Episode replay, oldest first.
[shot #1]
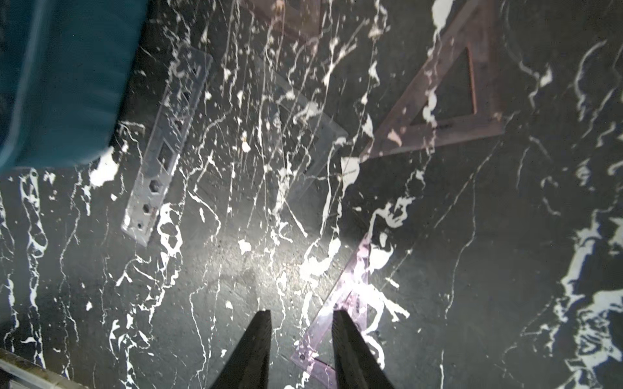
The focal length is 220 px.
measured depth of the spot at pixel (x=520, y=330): 14.4 cm
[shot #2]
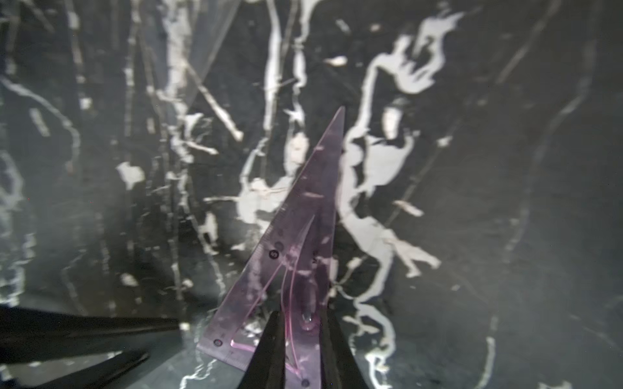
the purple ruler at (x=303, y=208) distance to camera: 8.8 cm
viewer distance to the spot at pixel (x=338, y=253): 9.1 cm
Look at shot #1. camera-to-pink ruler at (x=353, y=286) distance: 16.3 cm
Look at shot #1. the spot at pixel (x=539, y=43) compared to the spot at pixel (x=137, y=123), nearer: The spot at pixel (x=539, y=43)
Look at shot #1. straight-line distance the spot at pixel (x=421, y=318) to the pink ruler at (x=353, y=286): 5.1 cm
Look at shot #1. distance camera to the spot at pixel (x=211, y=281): 18.9 cm
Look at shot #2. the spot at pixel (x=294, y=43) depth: 7.4 cm
